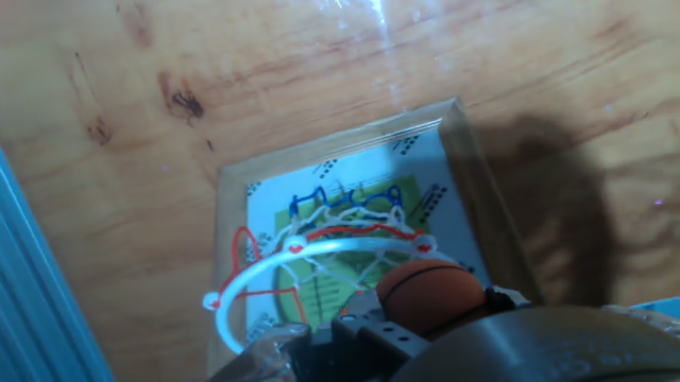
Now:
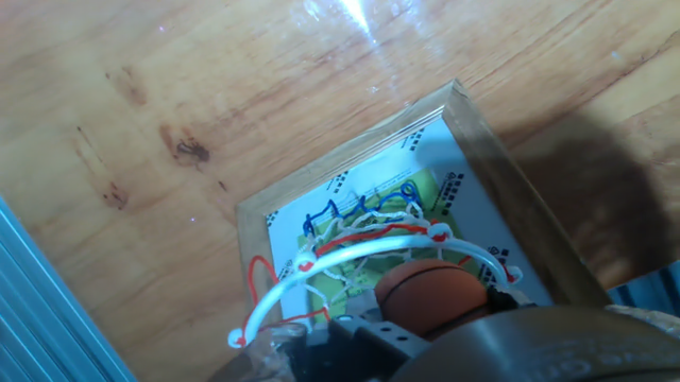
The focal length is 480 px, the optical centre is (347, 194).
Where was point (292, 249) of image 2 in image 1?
[269, 224]
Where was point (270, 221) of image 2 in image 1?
[251, 191]
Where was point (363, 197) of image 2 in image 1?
[351, 191]
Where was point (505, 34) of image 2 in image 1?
[514, 64]
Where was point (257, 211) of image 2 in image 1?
[240, 178]
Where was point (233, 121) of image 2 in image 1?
[234, 84]
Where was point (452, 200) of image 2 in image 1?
[431, 210]
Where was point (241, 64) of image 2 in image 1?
[256, 31]
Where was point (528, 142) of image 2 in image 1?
[511, 171]
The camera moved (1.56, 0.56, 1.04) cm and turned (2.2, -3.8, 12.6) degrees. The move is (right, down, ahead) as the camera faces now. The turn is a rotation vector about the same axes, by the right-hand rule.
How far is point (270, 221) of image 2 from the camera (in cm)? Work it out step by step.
Match in image 1: (251, 191)
Lens distortion: small
Without the rotation = (251, 191) rotated by (-2.2, 3.8, -12.6) degrees = (287, 227)
Shift in x = 287 - 270 = 17 px
Pixels from centre = 287 - 347 = -60 px
Depth = (focal length * move right - pixels from centre * move ahead) / shift = (480 * 1.56 - (-60) * 1.04) / 17 = (748.8 - (-62.4)) / 17 = 811.2 / 17 = 47.7 cm
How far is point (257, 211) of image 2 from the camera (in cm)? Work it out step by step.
Match in image 1: (240, 178)
Lens distortion: small
Without the rotation = (240, 178) rotated by (-2.2, 3.8, -12.6) degrees = (274, 216)
Shift in x = 274 - 257 = 17 px
Pixels from centre = 274 - 347 = -73 px
Depth = (focal length * move right - pixels from centre * move ahead) / shift = (480 * 1.56 - (-73) * 1.04) / 17 = (748.8 - (-75.92)) / 17 = 824.72 / 17 = 48.5 cm
